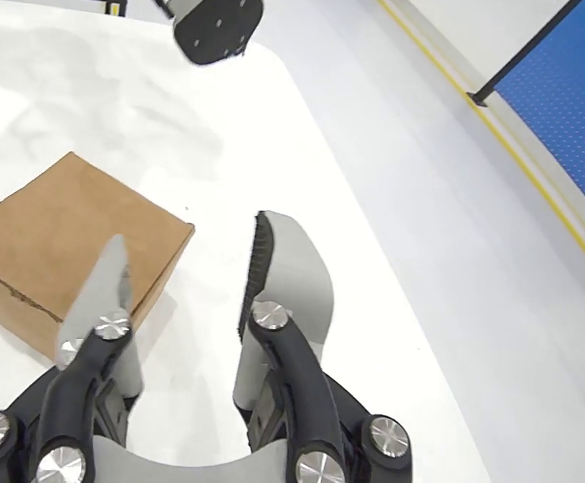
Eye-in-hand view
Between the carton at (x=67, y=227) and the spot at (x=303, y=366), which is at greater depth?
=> the carton at (x=67, y=227)
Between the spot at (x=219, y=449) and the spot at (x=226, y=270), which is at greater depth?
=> the spot at (x=226, y=270)
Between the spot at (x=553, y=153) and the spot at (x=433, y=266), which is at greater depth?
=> the spot at (x=553, y=153)
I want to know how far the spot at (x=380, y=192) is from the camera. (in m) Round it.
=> 1.67 m
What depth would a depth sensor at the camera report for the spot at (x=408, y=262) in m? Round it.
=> 1.51 m
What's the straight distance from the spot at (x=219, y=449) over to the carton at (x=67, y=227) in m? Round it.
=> 0.16 m
